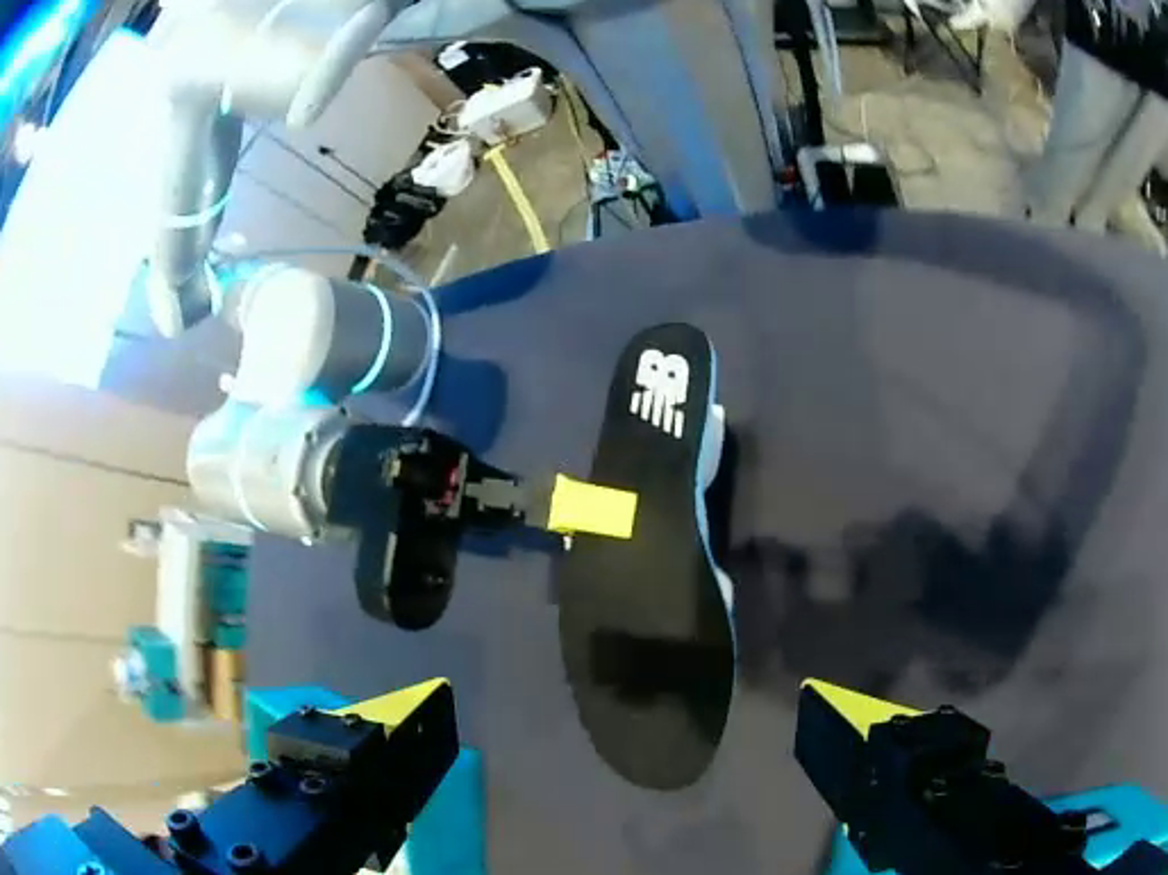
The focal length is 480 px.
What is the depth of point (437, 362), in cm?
62.2
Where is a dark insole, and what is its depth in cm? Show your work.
Location: (644, 614)
Edge pixels: (564, 563), (707, 554)
Size in pixels = √((707 - 564)² + (563 - 554)²) = 143 px
Real size ≈ 7.2 cm
Distance = focal length · real size / size in pixels = 480 · 7.2 / 143 = 24.2 cm
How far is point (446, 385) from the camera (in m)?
0.607
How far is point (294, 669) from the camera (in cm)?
66.5
